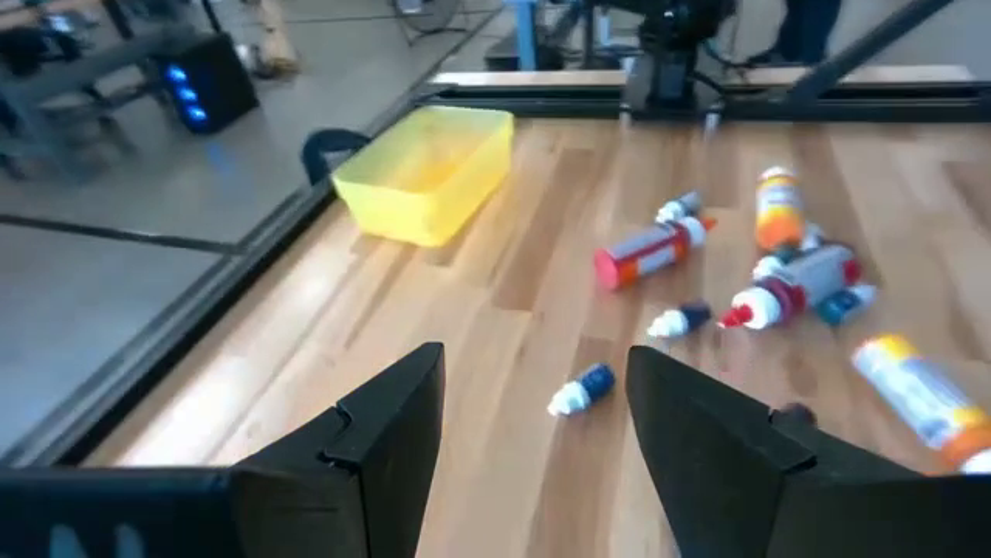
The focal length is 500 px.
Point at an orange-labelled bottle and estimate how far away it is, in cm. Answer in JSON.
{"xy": [779, 200], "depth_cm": 44.0}
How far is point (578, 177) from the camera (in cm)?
57.6
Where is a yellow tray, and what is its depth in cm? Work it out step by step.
Position in the image: (418, 180)
Edge pixels: (361, 228), (510, 114)
Span in the image = sqrt((510 - 361)**2 + (228 - 114)**2) = 188 px
Real span ~ 21.2 cm
Depth = focal length * real span / span in the image = 500 * 21.2 / 188 = 56.4 cm
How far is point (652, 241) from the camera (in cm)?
41.9
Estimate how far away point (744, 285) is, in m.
0.412
